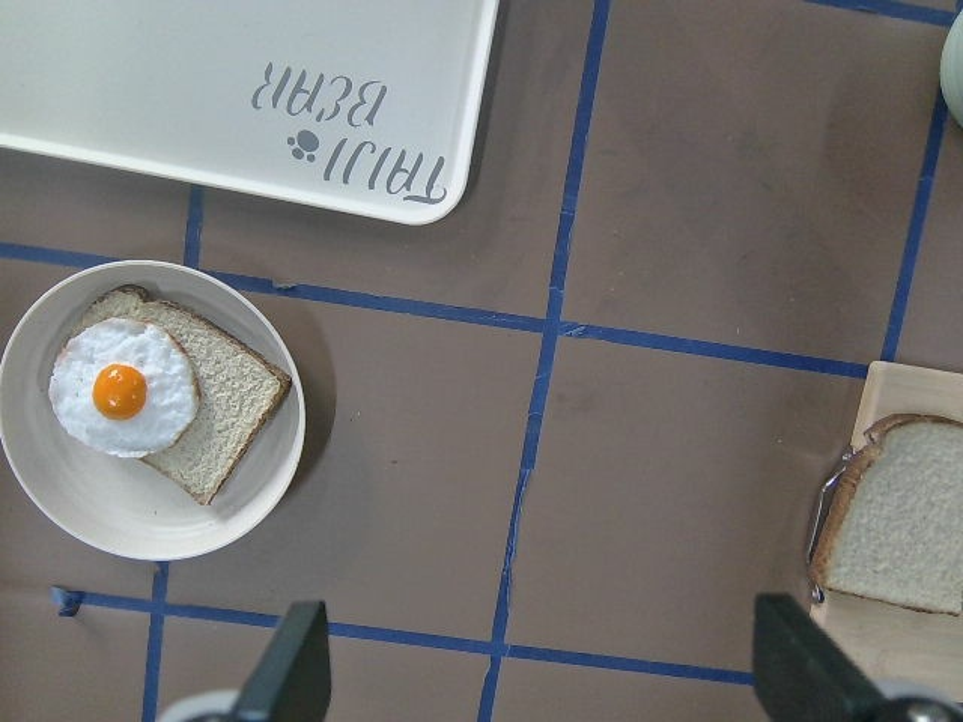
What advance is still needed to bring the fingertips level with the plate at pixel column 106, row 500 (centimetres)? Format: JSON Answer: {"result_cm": 31.3}
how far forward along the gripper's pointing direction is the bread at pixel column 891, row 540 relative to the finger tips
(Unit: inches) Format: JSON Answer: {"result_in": 12.4}
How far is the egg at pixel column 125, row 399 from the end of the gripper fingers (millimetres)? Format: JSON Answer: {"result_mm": 373}
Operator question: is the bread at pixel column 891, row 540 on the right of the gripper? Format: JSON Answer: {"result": true}
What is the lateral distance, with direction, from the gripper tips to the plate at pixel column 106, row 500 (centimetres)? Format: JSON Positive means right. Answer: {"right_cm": -27.3}
